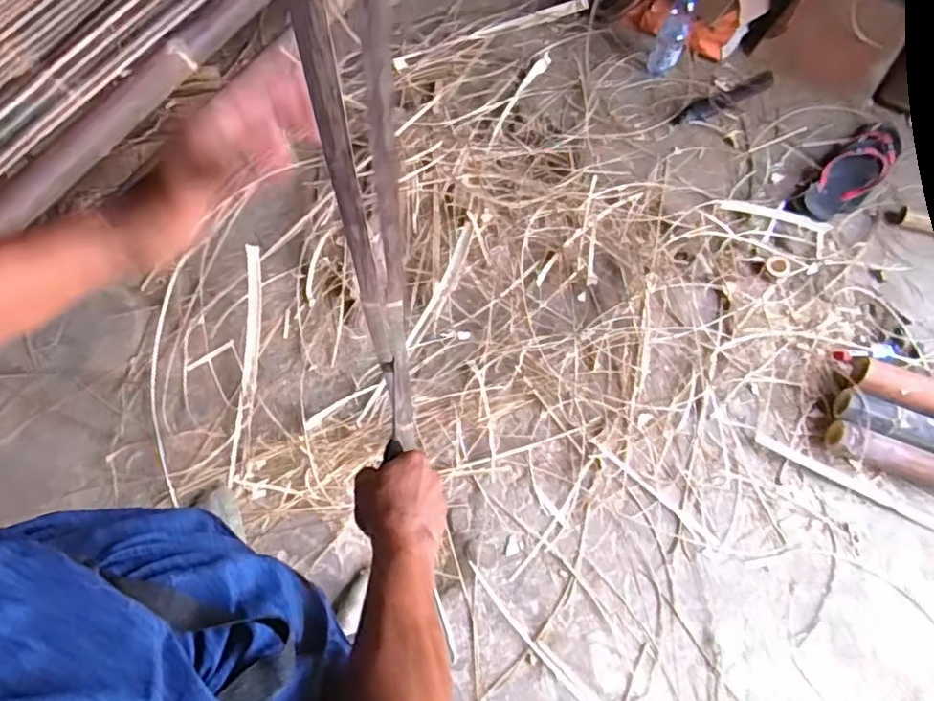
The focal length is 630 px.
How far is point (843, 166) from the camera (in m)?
1.464
